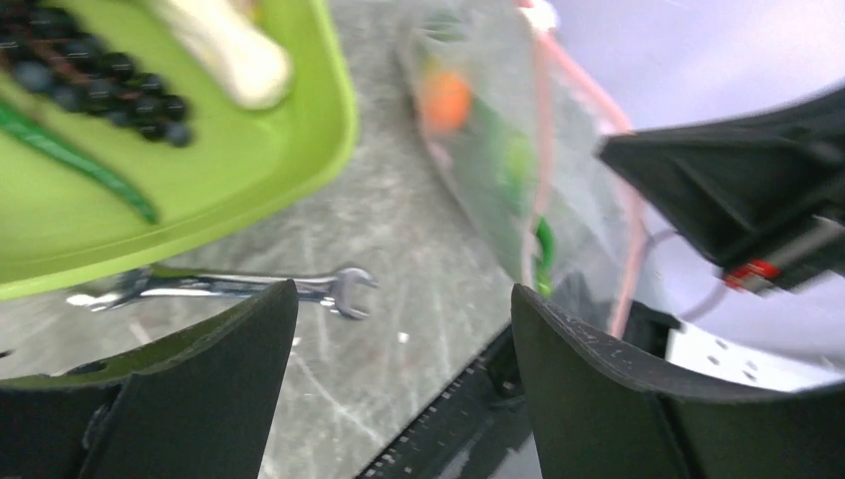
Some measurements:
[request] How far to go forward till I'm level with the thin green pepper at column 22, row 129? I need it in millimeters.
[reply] About 133 mm, forward only.
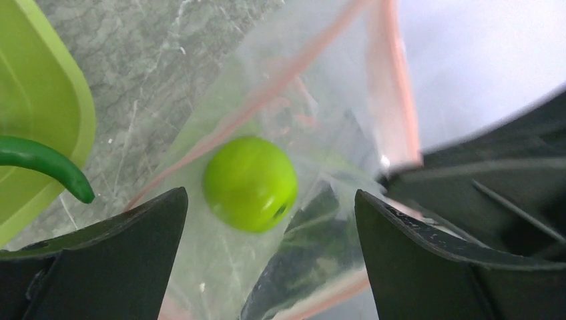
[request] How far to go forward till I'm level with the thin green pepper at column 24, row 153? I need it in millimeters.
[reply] About 15 mm, forward only.
